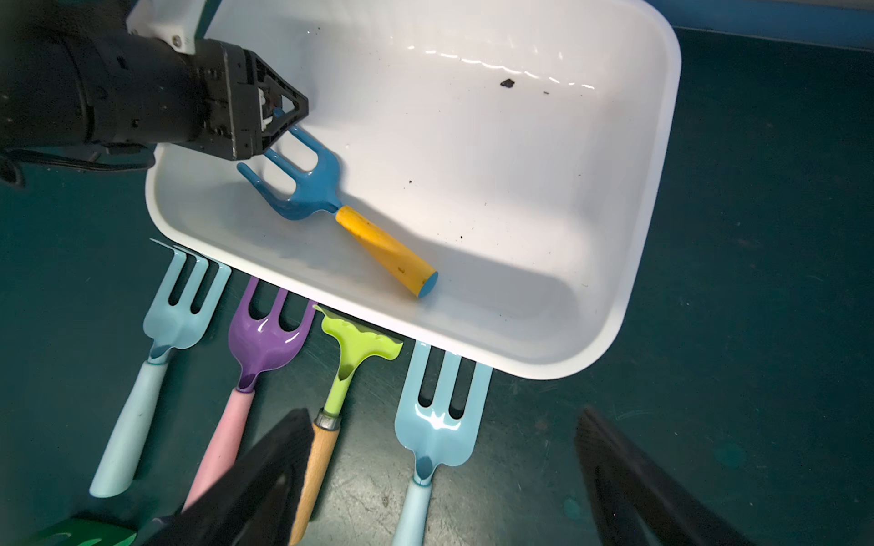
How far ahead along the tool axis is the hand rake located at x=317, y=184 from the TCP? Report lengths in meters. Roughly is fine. Approximately 0.22 meters.
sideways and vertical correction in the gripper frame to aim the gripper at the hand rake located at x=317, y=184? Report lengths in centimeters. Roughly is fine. Move the gripper 11 centimeters left and 2 centimeters up.
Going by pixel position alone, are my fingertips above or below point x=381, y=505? The fingertips appear above point x=381, y=505 in the image.
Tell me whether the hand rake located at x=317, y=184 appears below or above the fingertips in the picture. The hand rake located at x=317, y=184 appears above the fingertips in the picture.
